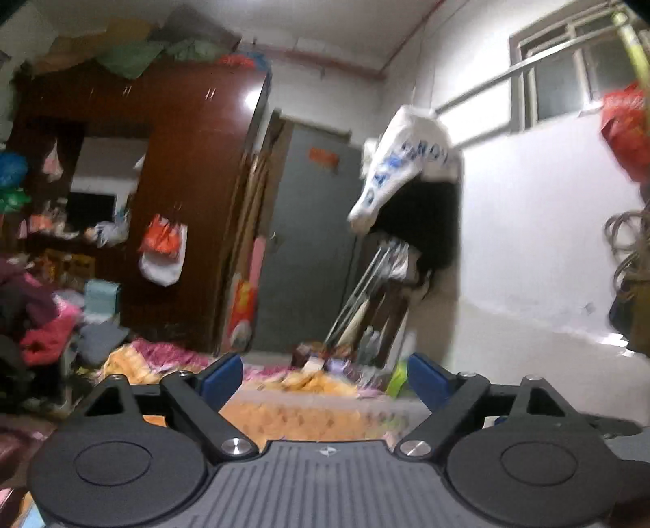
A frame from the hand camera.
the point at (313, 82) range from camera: 256.3 centimetres
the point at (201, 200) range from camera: 206.5 centimetres
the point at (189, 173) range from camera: 200.8 centimetres
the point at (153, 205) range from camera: 198.8 centimetres
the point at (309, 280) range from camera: 266.5 centimetres
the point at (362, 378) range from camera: 133.0 centimetres
